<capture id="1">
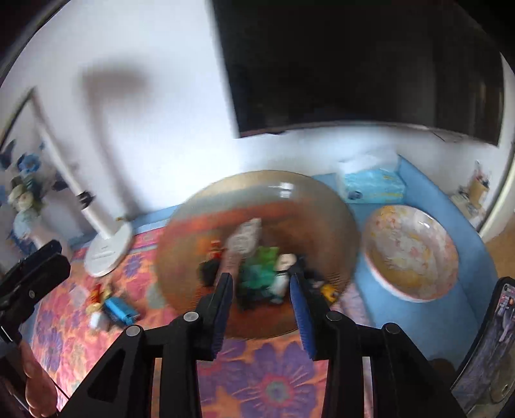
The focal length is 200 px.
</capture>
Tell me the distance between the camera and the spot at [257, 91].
About 21.6 cm
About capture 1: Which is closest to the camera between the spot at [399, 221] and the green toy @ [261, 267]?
The green toy @ [261, 267]
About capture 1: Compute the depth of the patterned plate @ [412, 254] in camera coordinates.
About 25.3 cm
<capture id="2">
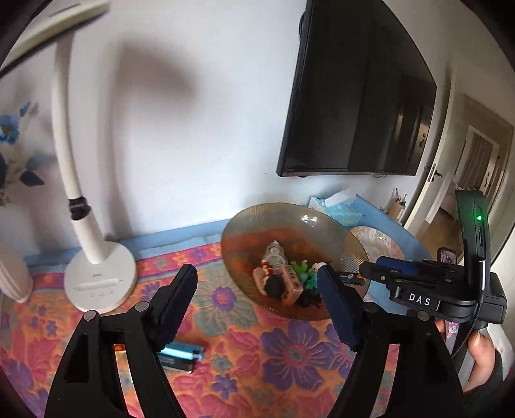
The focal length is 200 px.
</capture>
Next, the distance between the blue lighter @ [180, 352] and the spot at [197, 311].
About 8.1 cm
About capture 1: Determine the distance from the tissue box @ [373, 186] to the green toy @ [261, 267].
About 25.6 cm
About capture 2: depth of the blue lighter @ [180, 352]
About 19.1 cm
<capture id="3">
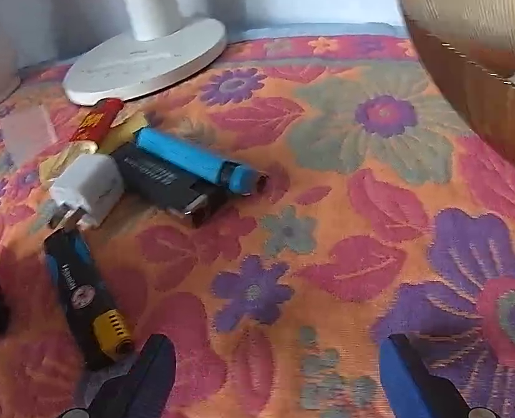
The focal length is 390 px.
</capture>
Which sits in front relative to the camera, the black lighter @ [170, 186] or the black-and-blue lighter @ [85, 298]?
The black-and-blue lighter
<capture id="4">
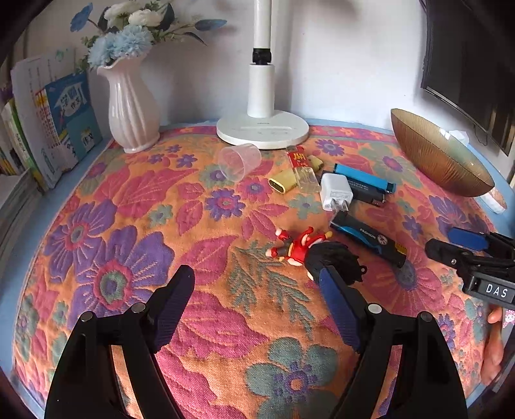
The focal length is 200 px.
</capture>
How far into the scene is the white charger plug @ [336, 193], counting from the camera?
About 17.2 cm
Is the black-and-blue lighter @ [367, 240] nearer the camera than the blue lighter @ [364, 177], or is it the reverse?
The black-and-blue lighter
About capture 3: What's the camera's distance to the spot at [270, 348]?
About 13.2 cm
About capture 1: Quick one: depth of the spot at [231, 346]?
About 21.2 cm
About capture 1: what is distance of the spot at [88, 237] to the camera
About 42.6 cm
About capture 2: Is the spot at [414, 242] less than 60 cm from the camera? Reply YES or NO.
YES
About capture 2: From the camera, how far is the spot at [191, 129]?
About 32.5 cm
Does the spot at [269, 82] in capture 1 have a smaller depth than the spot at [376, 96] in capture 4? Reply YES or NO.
YES
